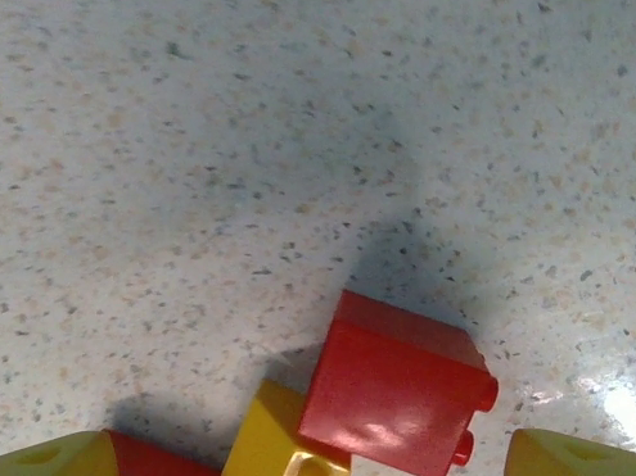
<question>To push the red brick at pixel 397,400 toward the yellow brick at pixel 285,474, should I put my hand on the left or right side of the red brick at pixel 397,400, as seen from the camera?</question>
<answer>Right</answer>
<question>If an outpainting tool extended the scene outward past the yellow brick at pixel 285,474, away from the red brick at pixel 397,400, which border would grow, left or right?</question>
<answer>Left</answer>
